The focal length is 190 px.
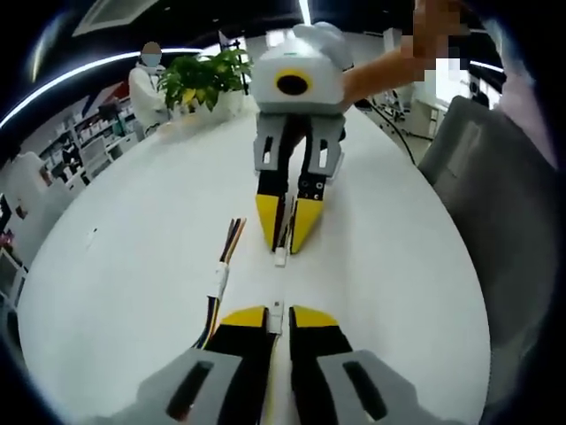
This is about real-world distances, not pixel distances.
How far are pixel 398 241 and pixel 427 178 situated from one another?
19.6 cm

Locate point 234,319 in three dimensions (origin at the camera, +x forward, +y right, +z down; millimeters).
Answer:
(86, -24, 52)

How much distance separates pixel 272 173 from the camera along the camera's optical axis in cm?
16.3

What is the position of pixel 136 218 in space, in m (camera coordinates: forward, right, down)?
(0.243, -0.241, -0.003)

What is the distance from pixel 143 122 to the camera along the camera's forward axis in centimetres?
107.5

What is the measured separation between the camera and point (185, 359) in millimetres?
45

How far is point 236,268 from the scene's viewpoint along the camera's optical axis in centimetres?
16.3

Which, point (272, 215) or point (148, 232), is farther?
point (148, 232)

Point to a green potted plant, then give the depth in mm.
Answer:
(205, 78), 460 mm

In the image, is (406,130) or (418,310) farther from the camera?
(406,130)

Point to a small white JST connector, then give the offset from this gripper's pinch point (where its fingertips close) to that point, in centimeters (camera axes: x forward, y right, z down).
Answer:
[277,315], offset (0.2, -0.1, 2.1)

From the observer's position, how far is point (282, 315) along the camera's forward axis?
0.127 meters

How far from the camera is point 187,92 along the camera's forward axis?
1.489 feet

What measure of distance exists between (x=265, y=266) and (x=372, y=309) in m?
0.099

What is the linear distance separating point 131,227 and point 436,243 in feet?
1.374

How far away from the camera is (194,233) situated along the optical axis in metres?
0.203

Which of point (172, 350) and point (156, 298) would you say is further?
point (156, 298)

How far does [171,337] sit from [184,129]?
0.656m

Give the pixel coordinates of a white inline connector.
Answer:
[221, 279]

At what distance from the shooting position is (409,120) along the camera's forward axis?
8.503 feet
